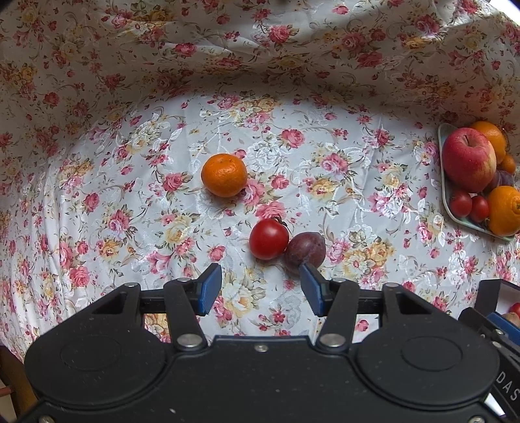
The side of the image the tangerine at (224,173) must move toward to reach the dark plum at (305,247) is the right.
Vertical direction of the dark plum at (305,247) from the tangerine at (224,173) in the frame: down
